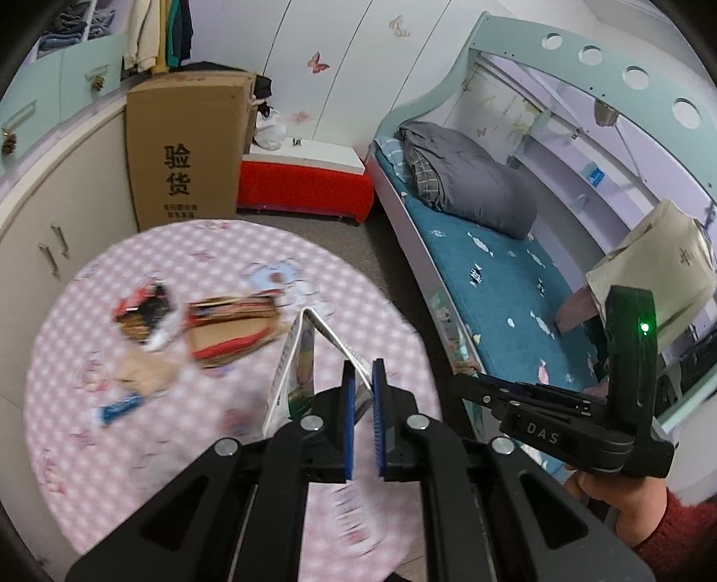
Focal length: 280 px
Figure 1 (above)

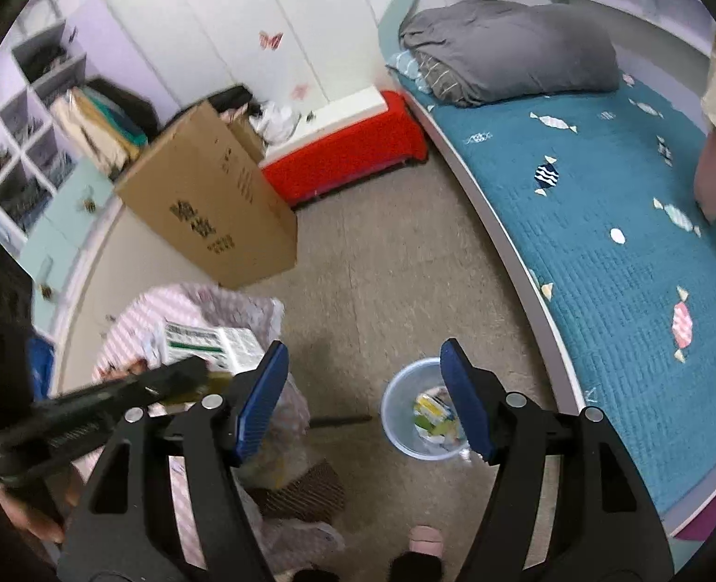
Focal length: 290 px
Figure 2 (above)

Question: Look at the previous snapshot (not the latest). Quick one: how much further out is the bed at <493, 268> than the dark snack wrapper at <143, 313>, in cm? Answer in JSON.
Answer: {"estimate_cm": 93.8}

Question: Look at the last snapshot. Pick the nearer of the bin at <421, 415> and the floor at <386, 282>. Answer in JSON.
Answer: {"estimate": "bin"}

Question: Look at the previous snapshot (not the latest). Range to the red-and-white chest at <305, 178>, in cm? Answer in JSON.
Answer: {"estimate_cm": 133.1}

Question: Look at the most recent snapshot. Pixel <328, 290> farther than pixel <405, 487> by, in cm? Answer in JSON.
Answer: {"estimate_cm": 48.2}

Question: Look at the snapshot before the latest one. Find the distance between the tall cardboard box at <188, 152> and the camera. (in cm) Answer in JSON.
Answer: {"estimate_cm": 72.6}

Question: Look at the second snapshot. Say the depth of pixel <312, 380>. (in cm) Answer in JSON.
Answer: {"estimate_cm": 105.0}

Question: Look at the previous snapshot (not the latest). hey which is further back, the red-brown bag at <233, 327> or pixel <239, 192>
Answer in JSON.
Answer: {"estimate": "pixel <239, 192>"}

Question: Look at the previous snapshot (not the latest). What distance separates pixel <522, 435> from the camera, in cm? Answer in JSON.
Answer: {"estimate_cm": 12.3}

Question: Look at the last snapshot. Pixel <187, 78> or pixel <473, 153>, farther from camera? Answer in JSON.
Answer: {"estimate": "pixel <187, 78>"}

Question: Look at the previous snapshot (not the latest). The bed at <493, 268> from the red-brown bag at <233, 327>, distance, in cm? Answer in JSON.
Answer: {"estimate_cm": 120.2}

